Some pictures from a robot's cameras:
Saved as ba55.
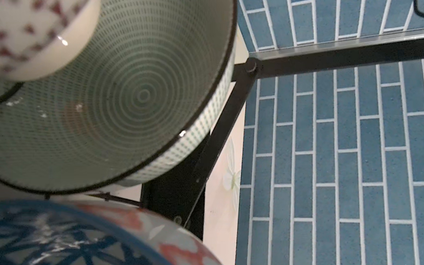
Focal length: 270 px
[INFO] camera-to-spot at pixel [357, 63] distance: 17 centimetres.
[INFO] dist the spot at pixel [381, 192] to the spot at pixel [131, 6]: 47 centimetres.
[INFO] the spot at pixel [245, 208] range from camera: 53 centimetres.
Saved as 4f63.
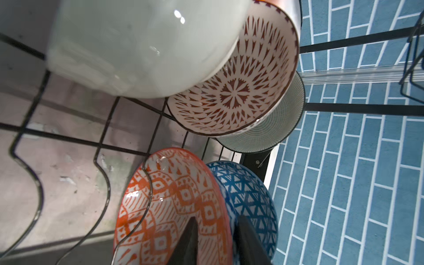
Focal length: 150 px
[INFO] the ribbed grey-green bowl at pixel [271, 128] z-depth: 17 centimetres.
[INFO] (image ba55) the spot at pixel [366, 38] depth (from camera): 54 centimetres.
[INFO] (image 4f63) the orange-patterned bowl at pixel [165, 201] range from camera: 14 centimetres.
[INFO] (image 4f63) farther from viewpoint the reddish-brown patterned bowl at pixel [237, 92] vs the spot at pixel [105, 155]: The reddish-brown patterned bowl at pixel [237, 92].
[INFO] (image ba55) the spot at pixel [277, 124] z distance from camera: 58 centimetres.
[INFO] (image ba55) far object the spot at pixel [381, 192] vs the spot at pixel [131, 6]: The spot at pixel [381, 192].
